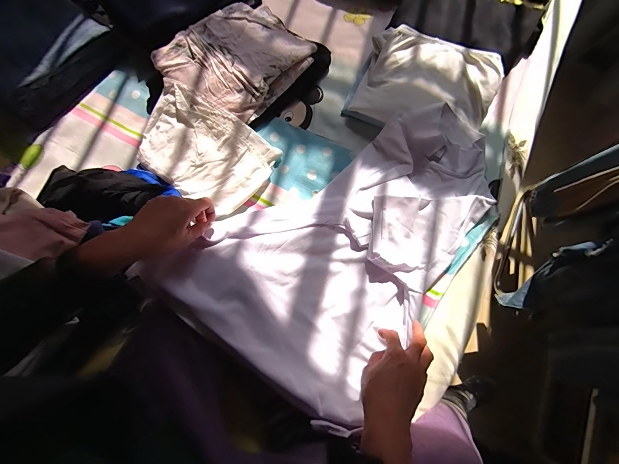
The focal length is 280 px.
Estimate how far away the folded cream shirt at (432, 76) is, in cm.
66.3
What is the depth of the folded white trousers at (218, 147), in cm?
63.1
